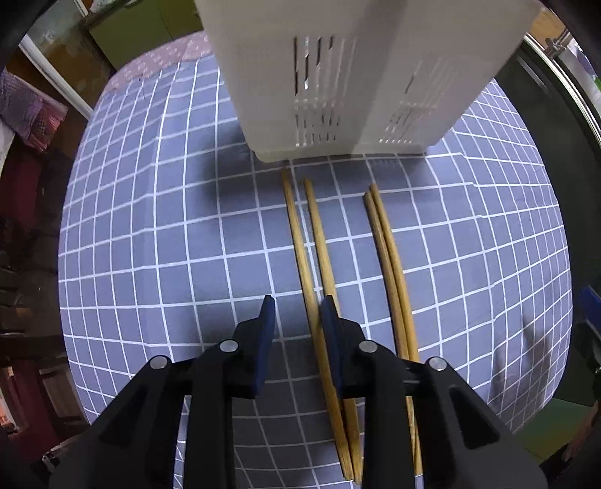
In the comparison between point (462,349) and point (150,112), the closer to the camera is point (462,349).
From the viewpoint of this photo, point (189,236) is 14 centimeters away.
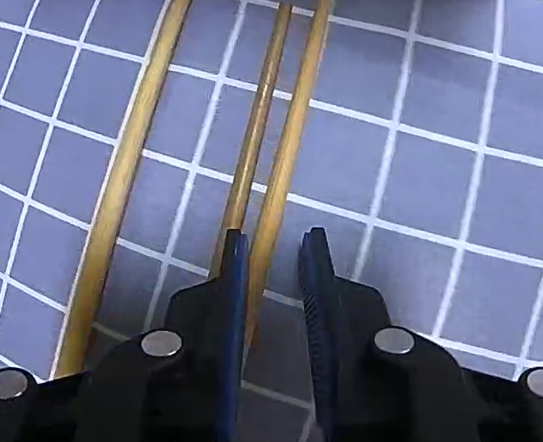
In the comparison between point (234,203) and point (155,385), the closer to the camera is point (155,385).
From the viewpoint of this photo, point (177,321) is 9 centimeters away.
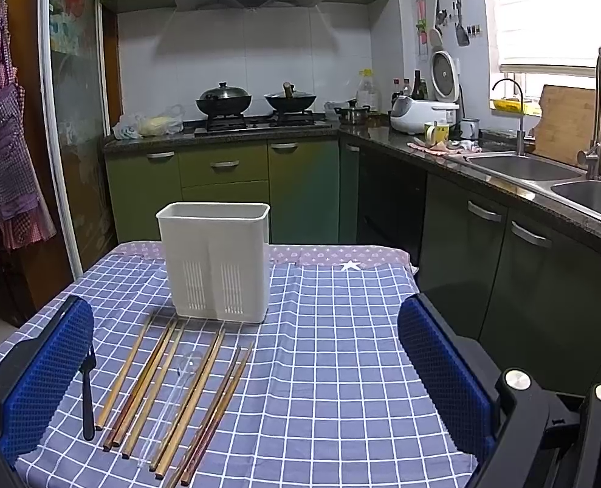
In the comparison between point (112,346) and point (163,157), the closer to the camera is point (112,346).
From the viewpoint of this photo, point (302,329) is 51 centimeters away.
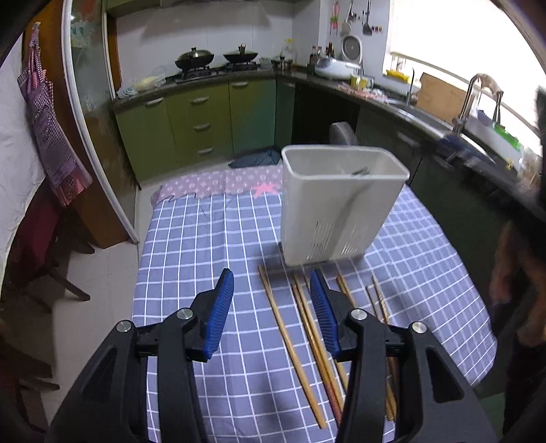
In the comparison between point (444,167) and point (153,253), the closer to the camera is point (153,253).
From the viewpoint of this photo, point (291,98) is 136 centimeters away.
